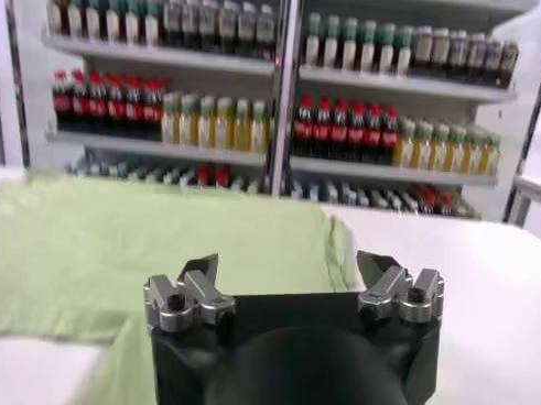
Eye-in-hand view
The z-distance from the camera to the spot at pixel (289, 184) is 1.54m.
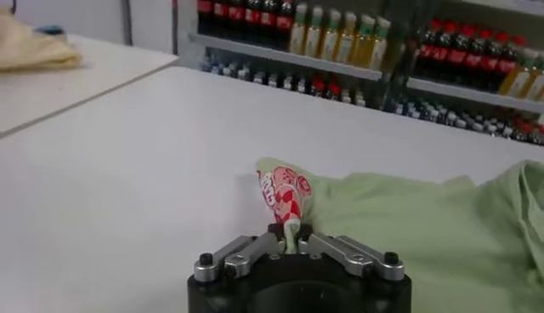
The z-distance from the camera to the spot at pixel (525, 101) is 1.22m.
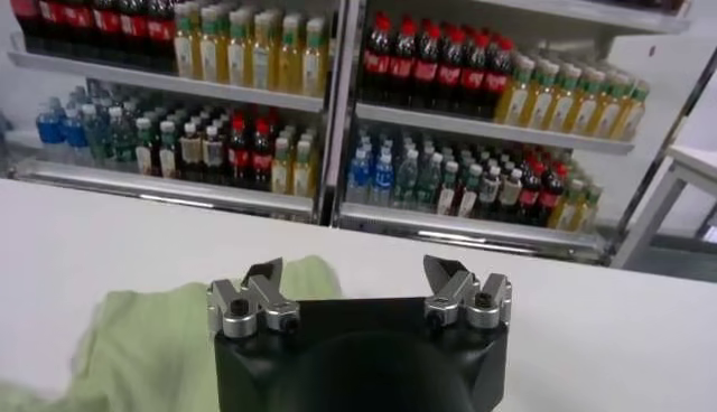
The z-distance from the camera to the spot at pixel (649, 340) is 0.30m.
